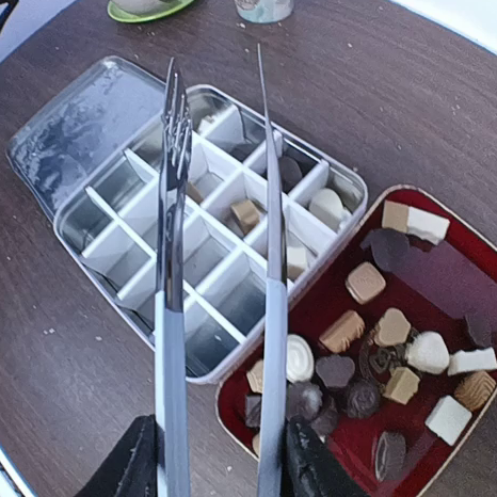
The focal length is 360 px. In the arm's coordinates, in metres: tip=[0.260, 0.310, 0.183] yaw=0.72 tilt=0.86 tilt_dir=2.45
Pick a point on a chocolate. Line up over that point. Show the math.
Chocolate: at (335, 369)
Spot straight below the gripper: (261, 410)
Error right in the picture ≈ 0.053 m
Error up in the picture ≈ 0.025 m
Picture right, in the arm's axes = (cos(yaw), sin(yaw)) = (cos(0.72), sin(0.72)) = (0.752, 0.659)
Picture up, in the arm's axes = (-sin(yaw), cos(yaw)) = (-0.659, 0.752)
Move = error right × picture right + error up × picture up = 0.053 × (0.752, 0.659) + 0.025 × (-0.659, 0.752) = (0.023, 0.054) m
Goal = tip + move = (0.260, 0.310) + (0.023, 0.054) = (0.283, 0.364) m
Distance to move = √(0.023² + 0.054²) = 0.059 m
Lined up before moving (within 0.02 m)? 0.059 ≥ 0.02, so no
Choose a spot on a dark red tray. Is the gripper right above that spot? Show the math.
Dark red tray: at (326, 299)
Spot straight below the gripper: (261, 410)
Error right in the picture ≈ 0.053 m
Error up in the picture ≈ 0.080 m
Picture right, in the arm's axes = (cos(yaw), sin(yaw)) = (cos(0.72), sin(0.72)) = (0.752, 0.659)
Picture up, in the arm's axes = (-sin(yaw), cos(yaw)) = (-0.659, 0.752)
Move = error right × picture right + error up × picture up = 0.053 × (0.752, 0.659) + 0.080 × (-0.659, 0.752) = (-0.013, 0.095) m
Goal = tip + move = (0.260, 0.310) + (-0.013, 0.095) = (0.247, 0.405) m
Distance to move = √((-0.013)² + 0.095²) = 0.096 m
Lined up (within 0.02 m)? 0.096 ≥ 0.02, so no
